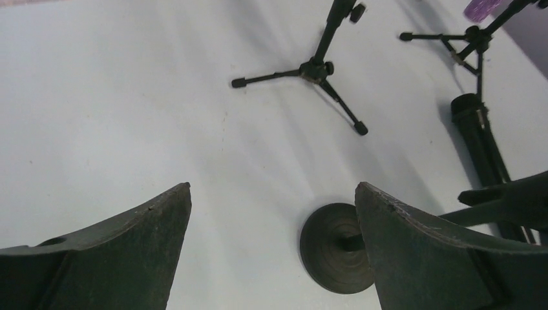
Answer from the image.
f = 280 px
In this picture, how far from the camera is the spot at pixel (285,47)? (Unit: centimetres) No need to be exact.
Around 47 cm.
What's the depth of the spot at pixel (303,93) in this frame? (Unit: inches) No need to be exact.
Around 17 in.
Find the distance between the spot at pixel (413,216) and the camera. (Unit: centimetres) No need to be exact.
Around 10 cm.
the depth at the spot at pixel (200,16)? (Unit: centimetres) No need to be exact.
Around 47 cm.
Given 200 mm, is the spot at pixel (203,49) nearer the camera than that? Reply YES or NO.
NO.
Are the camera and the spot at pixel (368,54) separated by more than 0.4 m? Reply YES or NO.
YES.
